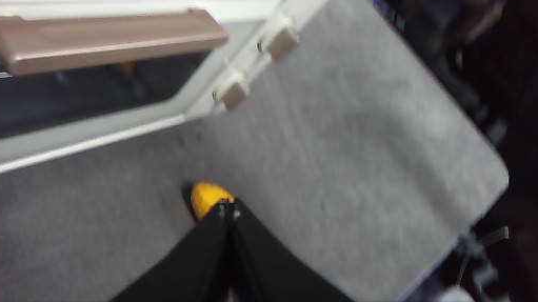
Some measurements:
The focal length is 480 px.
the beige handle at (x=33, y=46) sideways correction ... left: 8.5cm
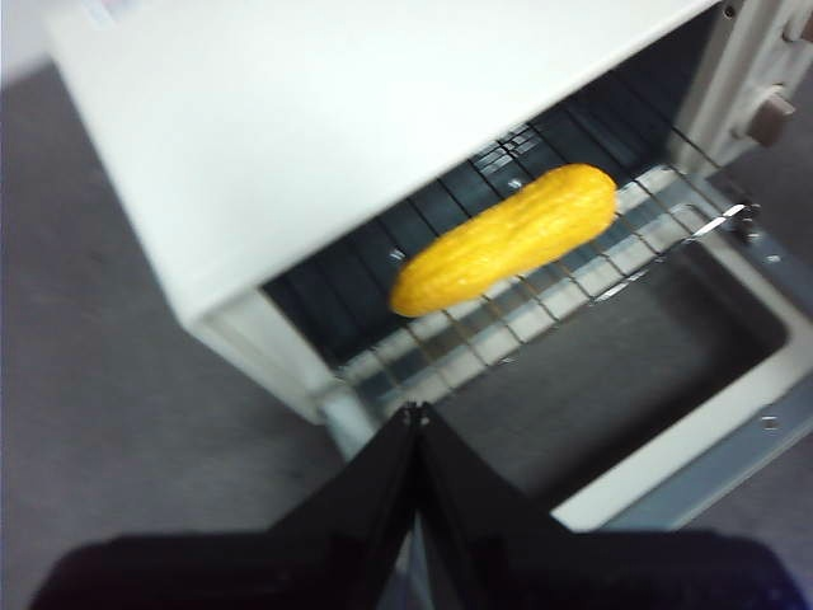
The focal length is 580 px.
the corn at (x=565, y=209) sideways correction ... right: 7.4cm
